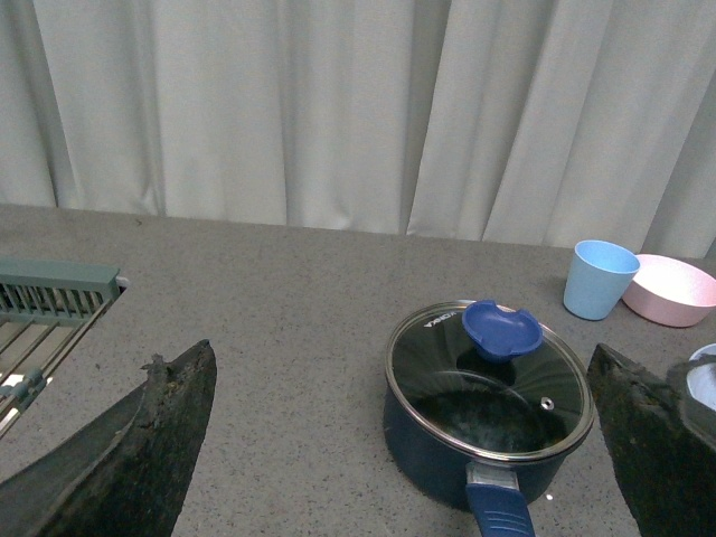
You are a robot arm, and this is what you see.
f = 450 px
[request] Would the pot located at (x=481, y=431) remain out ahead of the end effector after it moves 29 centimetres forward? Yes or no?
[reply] No.
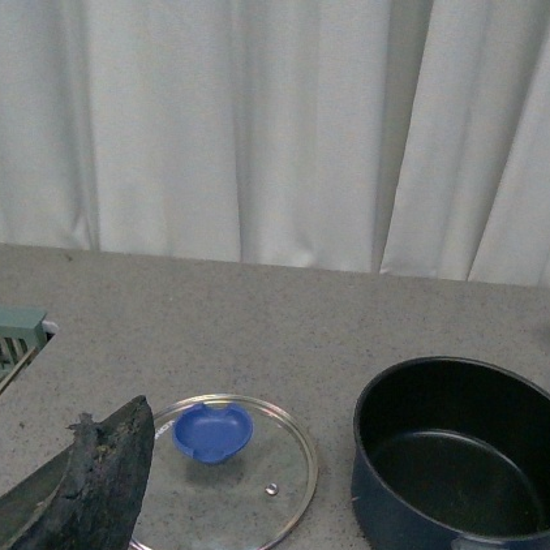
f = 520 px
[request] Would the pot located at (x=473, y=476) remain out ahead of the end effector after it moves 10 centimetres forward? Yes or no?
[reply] Yes.
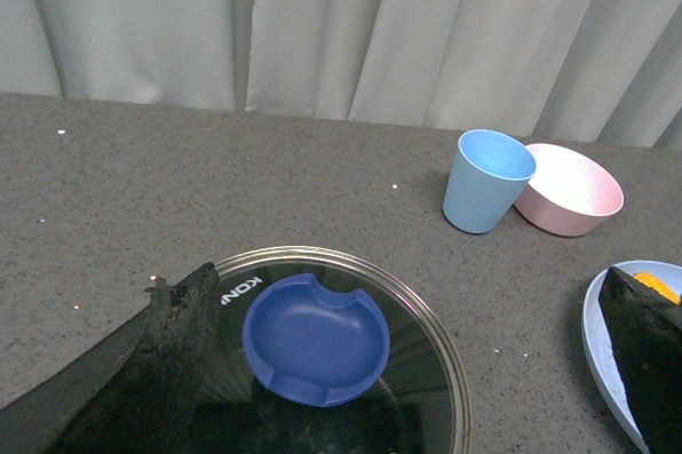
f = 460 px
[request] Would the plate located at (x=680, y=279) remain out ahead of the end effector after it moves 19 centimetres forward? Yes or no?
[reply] Yes.
